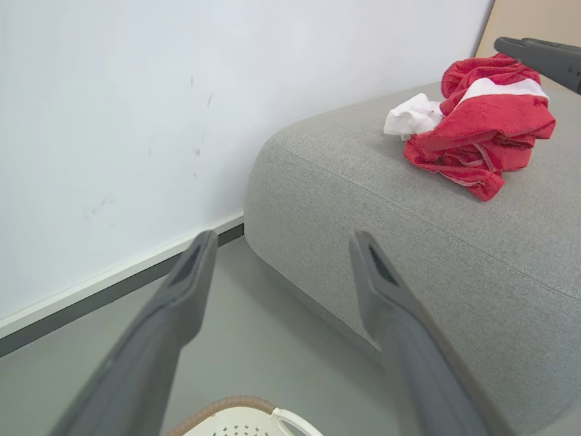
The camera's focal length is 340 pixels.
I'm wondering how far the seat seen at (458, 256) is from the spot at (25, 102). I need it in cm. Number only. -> 56.9
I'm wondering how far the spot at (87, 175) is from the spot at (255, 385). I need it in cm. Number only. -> 43.5
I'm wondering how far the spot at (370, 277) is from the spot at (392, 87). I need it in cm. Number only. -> 106.8
